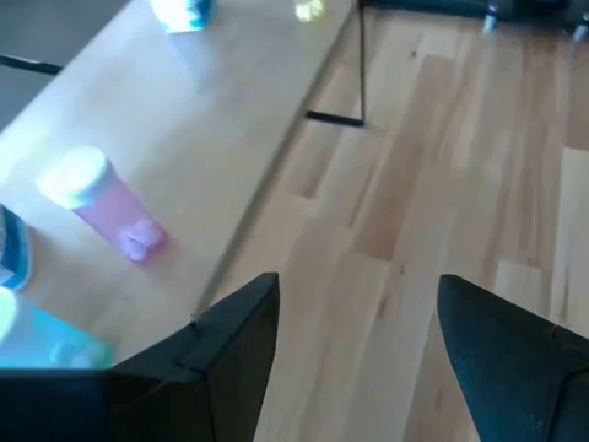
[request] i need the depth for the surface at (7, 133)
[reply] Approximately 288 millimetres.
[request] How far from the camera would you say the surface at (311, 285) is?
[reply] Around 350 millimetres.
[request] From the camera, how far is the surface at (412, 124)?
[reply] Depth: 428 millimetres.
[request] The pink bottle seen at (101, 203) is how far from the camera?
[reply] Around 177 millimetres.
